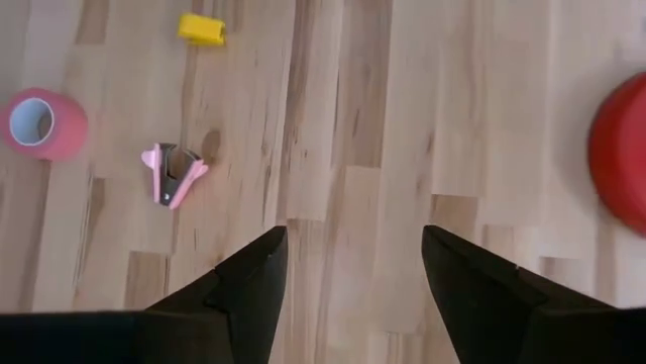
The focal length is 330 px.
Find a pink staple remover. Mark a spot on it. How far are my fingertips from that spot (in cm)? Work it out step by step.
Where the fingertips would meet: at (360, 237), depth ≈ 10.9 cm
Pink staple remover: at (172, 186), depth ≈ 28.1 cm
Forward = object depth − fingertip depth = 28.1 − 10.9 = 17.2 cm
Right of the fingertips ≈ -14.6 cm
Down from the fingertips ≈ -1.5 cm
Straight-line distance = √(forward² + right² + down²) = √(17.2² + (-14.6)² + (-1.5)²) = 22.6 cm
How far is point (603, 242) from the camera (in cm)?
26.4
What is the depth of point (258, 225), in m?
0.29
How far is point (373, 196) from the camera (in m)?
0.28
